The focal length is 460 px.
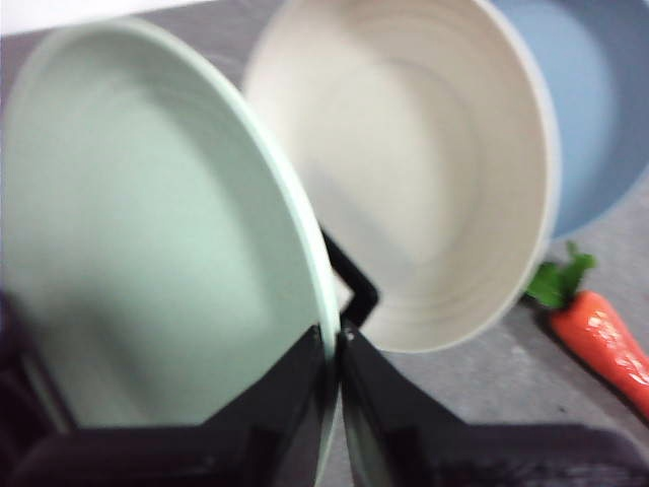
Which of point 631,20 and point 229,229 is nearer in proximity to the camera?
point 229,229

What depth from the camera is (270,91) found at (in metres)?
0.284

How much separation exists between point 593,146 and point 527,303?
0.128 metres

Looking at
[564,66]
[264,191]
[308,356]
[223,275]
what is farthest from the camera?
[564,66]

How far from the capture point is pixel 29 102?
16.6 cm

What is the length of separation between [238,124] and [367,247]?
0.529ft

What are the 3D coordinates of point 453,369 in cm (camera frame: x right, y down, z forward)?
(8.5, 8.8, 32.3)

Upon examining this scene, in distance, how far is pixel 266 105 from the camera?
28.8 centimetres

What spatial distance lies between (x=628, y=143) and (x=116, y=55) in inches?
12.28

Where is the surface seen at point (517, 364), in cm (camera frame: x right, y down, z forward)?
(13.5, 8.8, 33.7)

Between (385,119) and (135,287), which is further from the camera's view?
(385,119)

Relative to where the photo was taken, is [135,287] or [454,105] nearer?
[135,287]

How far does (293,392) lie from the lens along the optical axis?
3.55 inches

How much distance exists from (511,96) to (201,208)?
0.129 m

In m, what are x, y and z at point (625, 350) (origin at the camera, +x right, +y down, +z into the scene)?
(0.204, 0.074, 0.323)

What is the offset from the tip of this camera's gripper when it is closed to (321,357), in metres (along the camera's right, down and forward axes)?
(-0.002, 0.000, -0.024)

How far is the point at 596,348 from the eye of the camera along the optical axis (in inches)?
12.79

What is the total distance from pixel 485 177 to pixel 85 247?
176 mm

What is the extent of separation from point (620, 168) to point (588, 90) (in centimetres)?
6.0

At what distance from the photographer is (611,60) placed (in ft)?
1.022

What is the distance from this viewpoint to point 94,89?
157 millimetres

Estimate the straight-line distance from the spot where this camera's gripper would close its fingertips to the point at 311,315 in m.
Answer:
0.011

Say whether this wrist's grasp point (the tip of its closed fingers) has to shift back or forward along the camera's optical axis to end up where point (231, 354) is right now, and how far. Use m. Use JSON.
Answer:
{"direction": "forward", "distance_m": 0.036}

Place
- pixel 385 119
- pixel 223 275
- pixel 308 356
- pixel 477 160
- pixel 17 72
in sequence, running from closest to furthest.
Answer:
pixel 308 356 < pixel 223 275 < pixel 477 160 < pixel 385 119 < pixel 17 72

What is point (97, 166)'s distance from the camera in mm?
174

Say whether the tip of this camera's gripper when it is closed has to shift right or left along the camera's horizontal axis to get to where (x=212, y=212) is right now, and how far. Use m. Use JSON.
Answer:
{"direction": "left", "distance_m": 0.041}

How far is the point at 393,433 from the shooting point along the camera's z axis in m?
0.065
